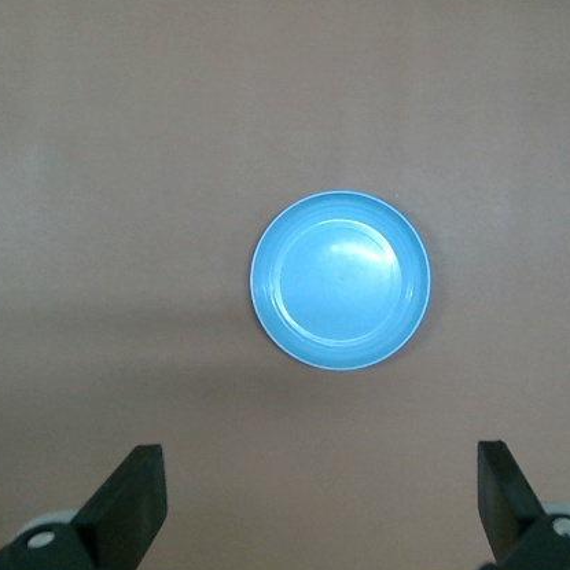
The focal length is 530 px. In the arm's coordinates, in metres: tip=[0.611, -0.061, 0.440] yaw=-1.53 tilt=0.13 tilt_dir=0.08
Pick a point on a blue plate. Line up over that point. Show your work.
Blue plate: at (341, 271)
Where the gripper would land: (346, 314)
Offset right in the image ≈ -0.005 m
Offset up in the image ≈ 0.049 m
Image right, in the arm's axes = (cos(yaw), sin(yaw)) = (cos(-1.53), sin(-1.53)) = (0.041, -0.999)
Image up, in the arm's axes = (-sin(yaw), cos(yaw)) = (0.999, 0.041)
Move = offset right · image right + offset up · image up = -0.005 · (0.041, -0.999) + 0.049 · (0.999, 0.041) = (0.049, 0.007) m
New position = tip + move = (0.611, -0.061) + (0.049, 0.007) = (0.660, -0.054) m
Length of the move = √(0.049² + 0.007²) = 0.049 m
Lined up before moving (within 0.02 m)? 0.049 ≥ 0.02, so no
